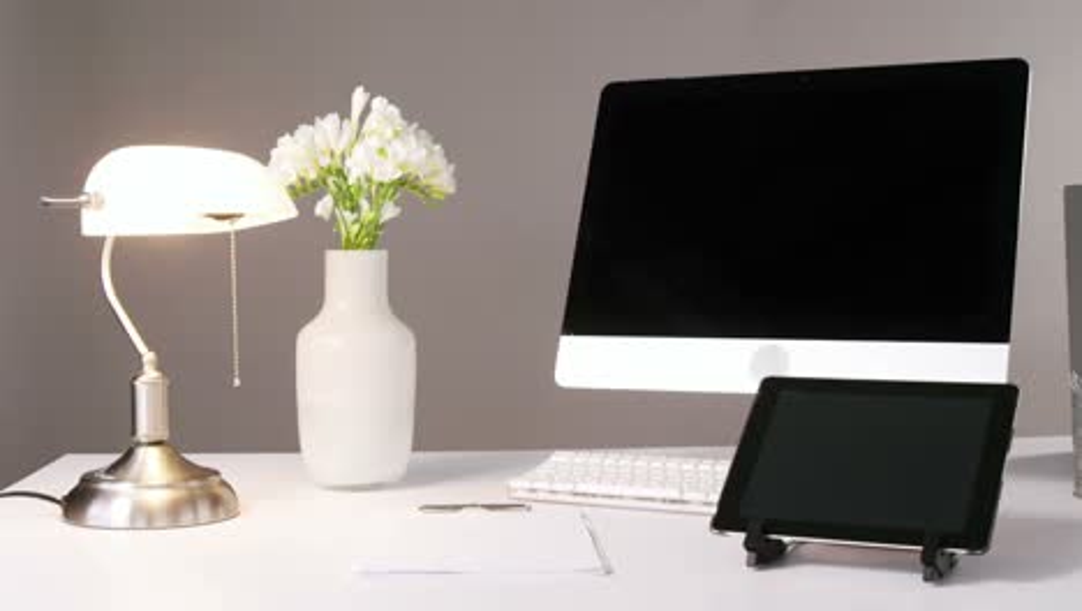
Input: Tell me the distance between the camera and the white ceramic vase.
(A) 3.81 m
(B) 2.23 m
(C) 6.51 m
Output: (B) 2.23 m
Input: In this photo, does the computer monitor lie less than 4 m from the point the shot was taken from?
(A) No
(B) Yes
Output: (B) Yes
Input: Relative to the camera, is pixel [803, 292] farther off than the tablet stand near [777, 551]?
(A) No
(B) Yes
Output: (B) Yes
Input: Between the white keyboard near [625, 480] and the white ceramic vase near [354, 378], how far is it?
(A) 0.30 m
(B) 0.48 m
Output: (A) 0.30 m
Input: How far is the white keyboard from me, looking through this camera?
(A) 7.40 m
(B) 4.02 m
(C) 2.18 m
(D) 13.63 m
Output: (C) 2.18 m
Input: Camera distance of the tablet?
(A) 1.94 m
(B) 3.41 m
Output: (A) 1.94 m
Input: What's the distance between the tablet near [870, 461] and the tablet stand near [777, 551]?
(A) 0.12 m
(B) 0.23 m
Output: (A) 0.12 m
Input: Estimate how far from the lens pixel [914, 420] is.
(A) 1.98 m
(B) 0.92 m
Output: (A) 1.98 m
